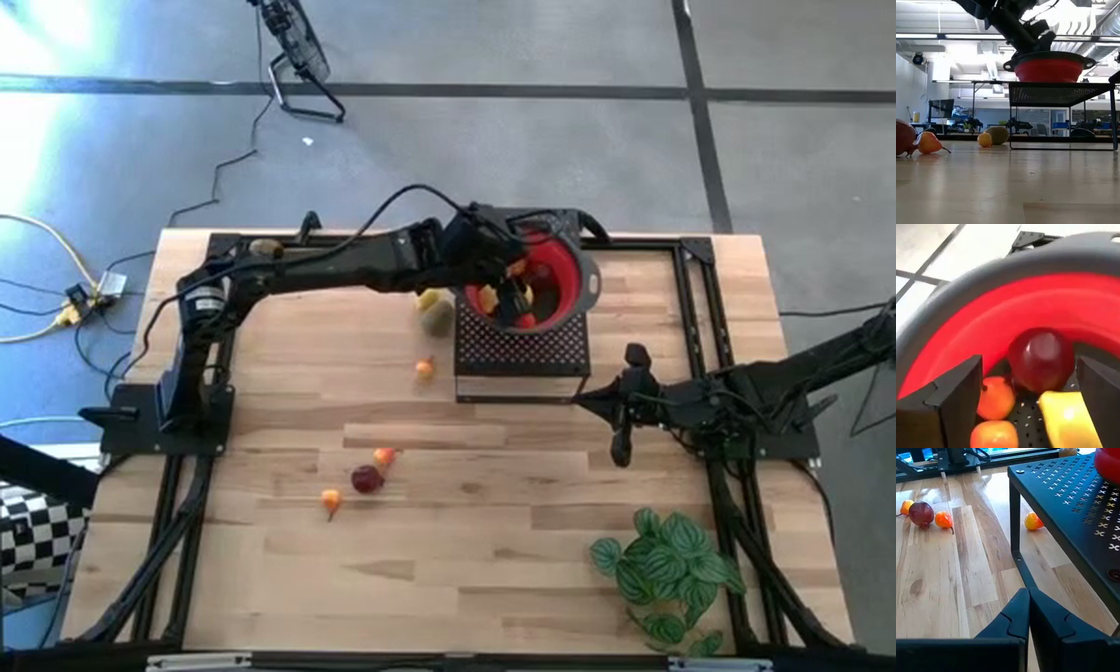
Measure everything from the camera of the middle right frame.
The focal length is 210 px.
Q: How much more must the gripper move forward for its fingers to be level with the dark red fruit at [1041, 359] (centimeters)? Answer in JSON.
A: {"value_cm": 2.9}
